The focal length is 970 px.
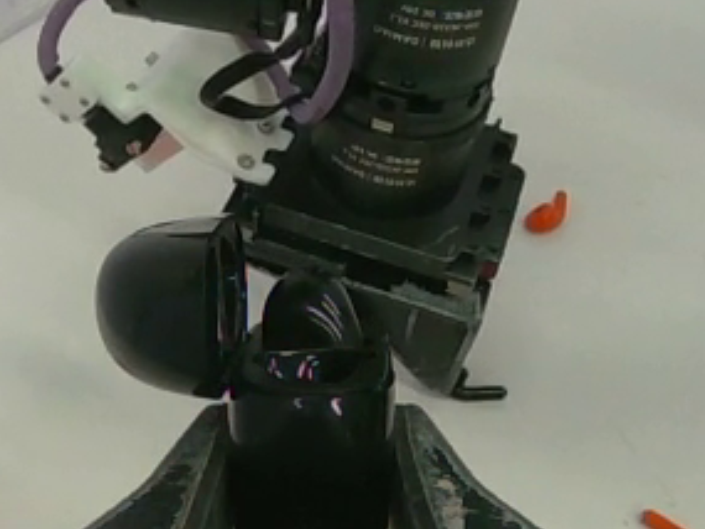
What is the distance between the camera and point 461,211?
0.341 m

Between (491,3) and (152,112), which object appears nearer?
(491,3)

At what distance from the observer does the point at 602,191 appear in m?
0.512

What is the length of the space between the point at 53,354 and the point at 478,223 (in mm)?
228

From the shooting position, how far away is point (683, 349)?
430 millimetres

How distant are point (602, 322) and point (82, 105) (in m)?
0.249

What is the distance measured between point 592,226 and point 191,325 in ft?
1.314

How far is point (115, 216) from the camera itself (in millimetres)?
529

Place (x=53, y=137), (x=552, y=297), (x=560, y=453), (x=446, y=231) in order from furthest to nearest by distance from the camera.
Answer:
(x=53, y=137) > (x=552, y=297) > (x=560, y=453) > (x=446, y=231)

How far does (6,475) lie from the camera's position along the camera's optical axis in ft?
1.346

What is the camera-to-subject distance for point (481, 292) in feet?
1.136

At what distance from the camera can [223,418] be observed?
5.38 inches

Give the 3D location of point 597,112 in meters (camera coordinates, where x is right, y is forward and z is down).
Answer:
(0.140, 0.561, -0.087)

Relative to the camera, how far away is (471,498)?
0.105 m

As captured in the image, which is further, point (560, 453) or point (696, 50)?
point (696, 50)

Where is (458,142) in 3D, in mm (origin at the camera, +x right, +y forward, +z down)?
(34, 316, -40)
